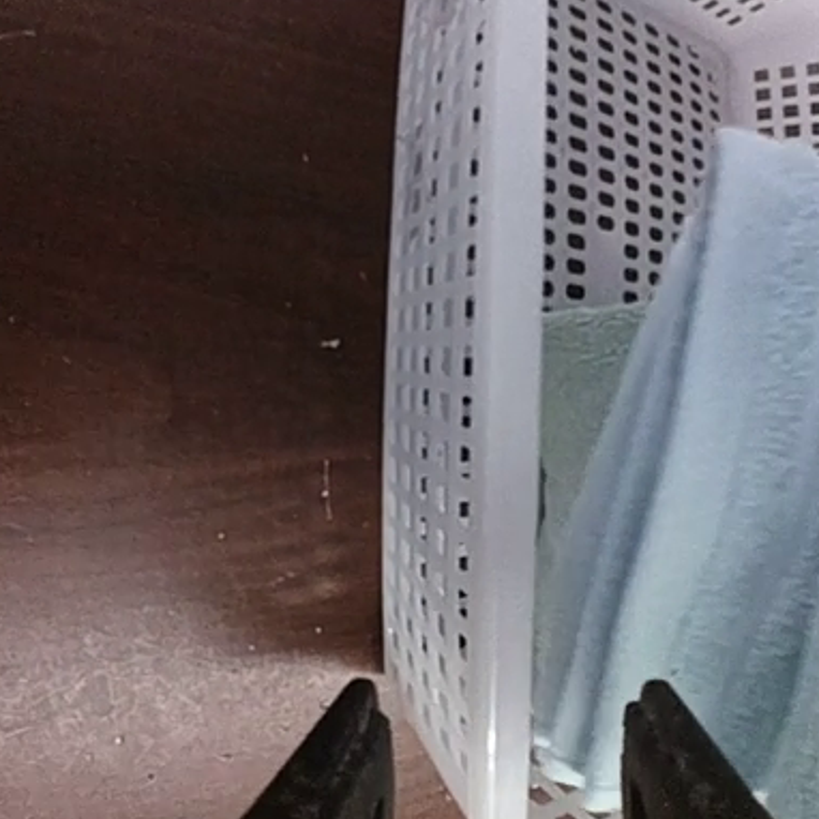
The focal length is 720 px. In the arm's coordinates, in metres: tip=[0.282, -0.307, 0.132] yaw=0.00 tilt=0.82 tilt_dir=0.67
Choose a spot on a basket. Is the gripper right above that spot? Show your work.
Basket: at (669, 7)
Where the gripper would land: (224, 544)
Gap right in the picture: about 0.167 m
Gap up in the picture: about 0.205 m
Picture right, in the arm's axes = (cos(yaw), sin(yaw)) = (cos(0.00), sin(0.00)) = (1.000, 0.000)
Picture up, in the arm's axes = (-sin(yaw), cos(yaw)) = (0.000, 1.000)
Move = gap right * picture right + gap up * picture up = 0.167 * (1.000, 0.000) + 0.205 * (0.000, 1.000) = (0.167, 0.205) m
New position = tip + move = (0.282, -0.307) + (0.167, 0.205) = (0.449, -0.102) m
Length of the move = sqrt(0.167^2 + 0.205^2) = 0.264 m
Lined up (within 0.02 m)? 0.264 >= 0.02, so no
